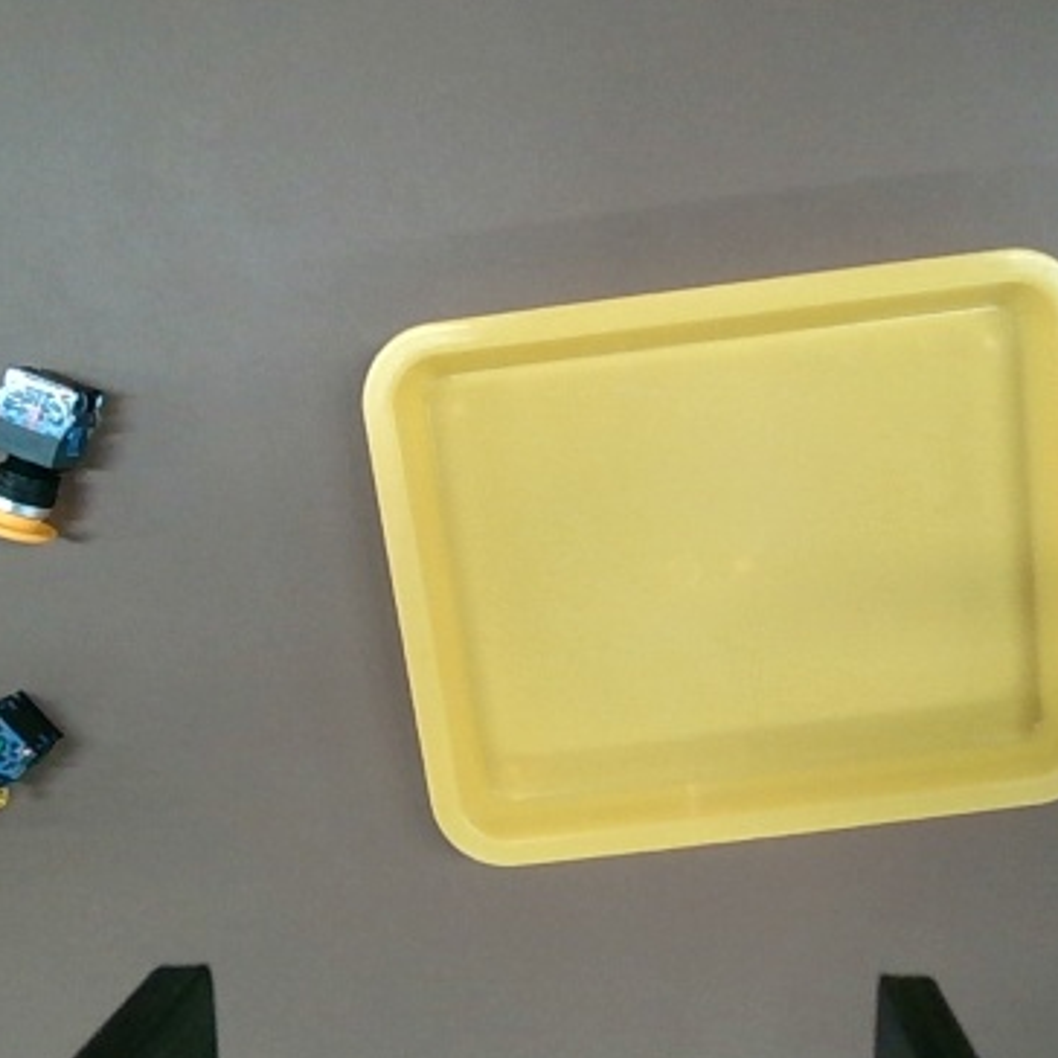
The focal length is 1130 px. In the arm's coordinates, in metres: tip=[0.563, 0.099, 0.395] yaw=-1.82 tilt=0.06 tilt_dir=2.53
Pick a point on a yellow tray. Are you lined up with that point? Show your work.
Yellow tray: at (745, 553)
Spot straight below the gripper: (619, 571)
Offset right in the picture ≈ 0.062 m
Offset up in the picture ≈ 0.009 m
Picture right, in the arm's axes = (cos(yaw), sin(yaw)) = (cos(-1.82), sin(-1.82)) = (-0.247, -0.969)
Picture up, in the arm's axes = (-sin(yaw), cos(yaw)) = (0.969, -0.247)
Move = offset right × picture right + offset up × picture up = 0.062 × (-0.247, -0.969) + 0.009 × (0.969, -0.247) = (-0.007, -0.062) m
New position = tip + move = (0.563, 0.099) + (-0.007, -0.062) = (0.556, 0.037) m
Distance to move = √((-0.007)² + (-0.062)²) = 0.062 m
Lined up (within 0.02 m)? 0.062 ≥ 0.02, so no
